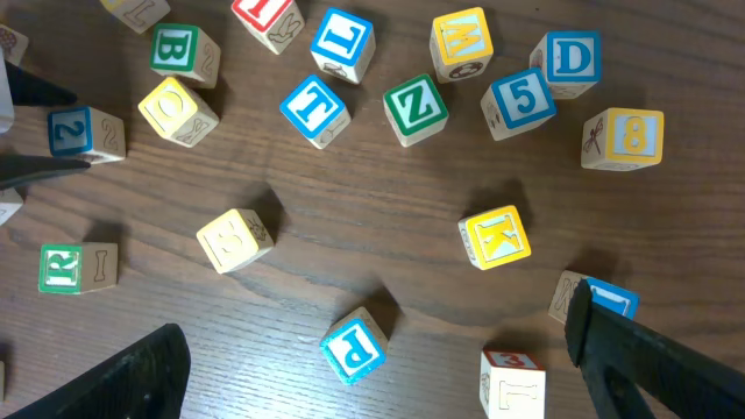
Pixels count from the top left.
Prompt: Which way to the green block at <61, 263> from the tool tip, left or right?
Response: Left

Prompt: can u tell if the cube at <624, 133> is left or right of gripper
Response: Right

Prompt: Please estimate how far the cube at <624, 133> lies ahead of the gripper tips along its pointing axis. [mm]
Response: 138 mm

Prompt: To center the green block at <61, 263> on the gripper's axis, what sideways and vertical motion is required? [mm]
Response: Left by 193 mm, then down by 58 mm

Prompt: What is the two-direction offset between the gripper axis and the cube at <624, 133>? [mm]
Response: Right by 143 mm, then up by 22 mm

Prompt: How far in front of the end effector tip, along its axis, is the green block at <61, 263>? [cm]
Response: 12.5 cm

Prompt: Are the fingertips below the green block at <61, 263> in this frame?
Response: Yes

